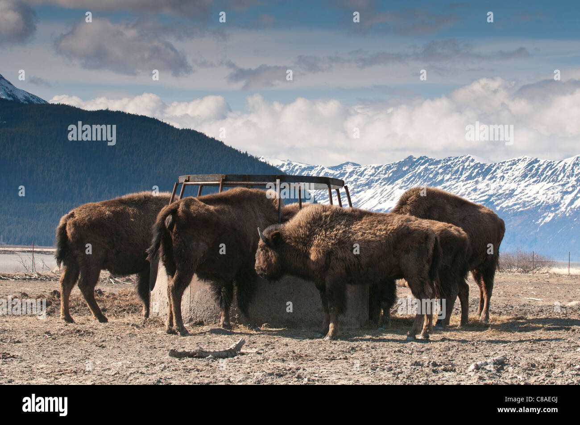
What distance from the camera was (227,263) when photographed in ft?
32.4

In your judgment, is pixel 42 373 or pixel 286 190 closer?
pixel 42 373

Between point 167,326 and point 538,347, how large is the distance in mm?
5437

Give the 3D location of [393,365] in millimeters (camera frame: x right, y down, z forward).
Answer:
(1207, 1783, 7246)

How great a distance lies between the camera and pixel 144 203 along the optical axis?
12.0 metres

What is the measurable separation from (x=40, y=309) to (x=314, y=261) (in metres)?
6.36

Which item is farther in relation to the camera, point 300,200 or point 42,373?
point 300,200

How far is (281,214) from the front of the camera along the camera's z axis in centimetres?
1107

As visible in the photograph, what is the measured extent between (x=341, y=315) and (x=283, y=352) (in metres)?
2.81

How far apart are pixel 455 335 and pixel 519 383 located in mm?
3480

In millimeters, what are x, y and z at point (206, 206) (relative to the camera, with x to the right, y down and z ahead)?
(-1305, -98, 9727)

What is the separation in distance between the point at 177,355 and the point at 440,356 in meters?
3.26

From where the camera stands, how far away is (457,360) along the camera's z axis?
7.59 m

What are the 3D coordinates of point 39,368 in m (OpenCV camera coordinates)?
(-2.81, 1.75, 6.96)

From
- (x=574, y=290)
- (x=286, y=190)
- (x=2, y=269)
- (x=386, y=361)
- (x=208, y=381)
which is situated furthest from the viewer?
(x=2, y=269)

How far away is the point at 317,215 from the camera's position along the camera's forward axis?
388 inches

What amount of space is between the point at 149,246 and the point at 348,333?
4.09m

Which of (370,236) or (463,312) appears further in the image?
(463,312)

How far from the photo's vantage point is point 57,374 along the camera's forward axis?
6.62 metres

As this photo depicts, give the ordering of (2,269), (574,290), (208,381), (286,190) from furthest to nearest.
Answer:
(2,269) → (574,290) → (286,190) → (208,381)

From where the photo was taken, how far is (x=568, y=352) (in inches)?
320

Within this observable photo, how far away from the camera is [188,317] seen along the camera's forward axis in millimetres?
10461

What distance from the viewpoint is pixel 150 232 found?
38.0 ft
